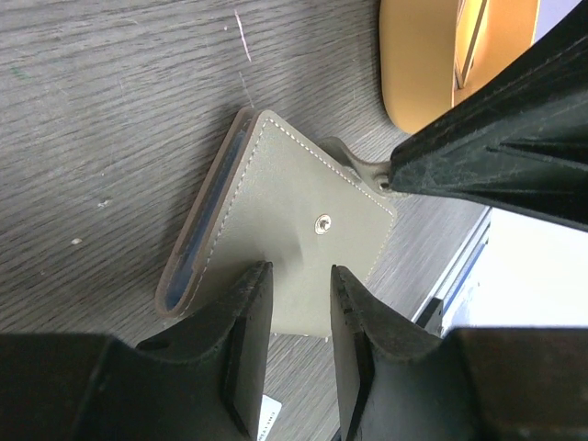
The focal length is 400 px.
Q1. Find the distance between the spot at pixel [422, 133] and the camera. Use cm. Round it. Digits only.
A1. 14

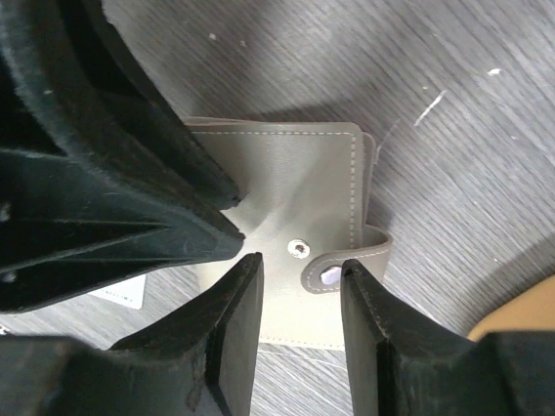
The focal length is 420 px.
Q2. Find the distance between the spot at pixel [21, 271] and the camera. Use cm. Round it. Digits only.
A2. 13

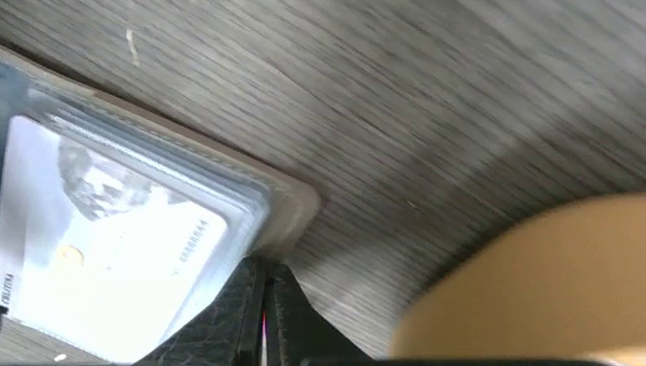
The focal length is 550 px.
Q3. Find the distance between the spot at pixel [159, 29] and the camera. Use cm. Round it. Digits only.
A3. 11

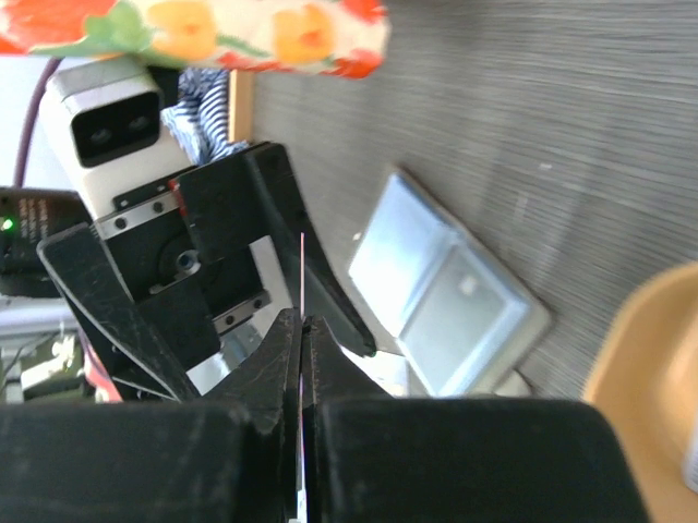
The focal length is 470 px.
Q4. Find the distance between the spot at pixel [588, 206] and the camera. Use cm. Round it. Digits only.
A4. 23

